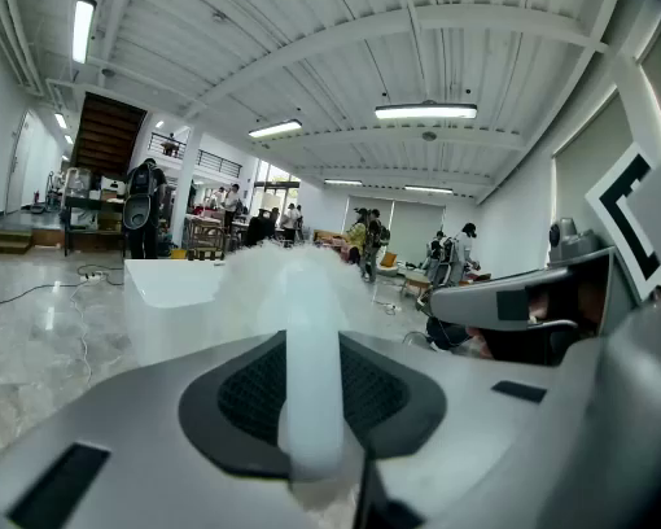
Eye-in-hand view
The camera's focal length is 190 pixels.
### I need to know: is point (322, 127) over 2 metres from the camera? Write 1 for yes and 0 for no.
1

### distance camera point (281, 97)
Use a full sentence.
Point (281, 97) appears at a camera distance of 2.15 metres.

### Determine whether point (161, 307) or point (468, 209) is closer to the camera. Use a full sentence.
Comparing point (161, 307) with point (468, 209), the nearer to the camera is point (161, 307).

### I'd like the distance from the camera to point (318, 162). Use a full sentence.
The range from the camera to point (318, 162) is 4.81 metres.

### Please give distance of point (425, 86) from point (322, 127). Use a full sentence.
Between point (425, 86) and point (322, 127), the distance is 1.91 metres.

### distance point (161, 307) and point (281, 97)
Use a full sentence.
The segment joining point (161, 307) and point (281, 97) has a length of 3.02 metres.

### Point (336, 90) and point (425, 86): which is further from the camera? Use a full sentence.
Looking at point (336, 90) and point (425, 86), the one further back is point (336, 90).

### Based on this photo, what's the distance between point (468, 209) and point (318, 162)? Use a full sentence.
The distance from point (468, 209) to point (318, 162) is 4.41 metres.

